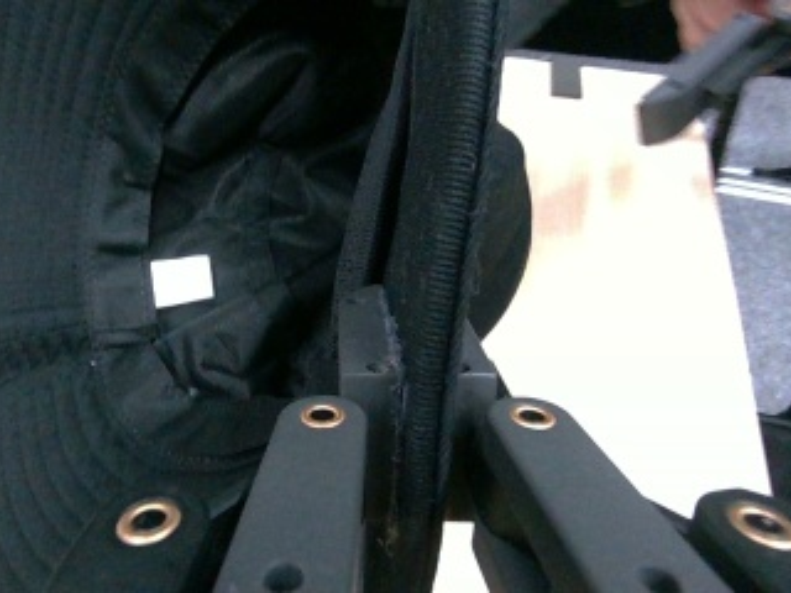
### How much jaw opening does the small white label at (181, 282) require? [cm] Number only.
2.7

### From this vantage point, how far off is the small white label at (181, 282)? [cm] Number only.
26.0

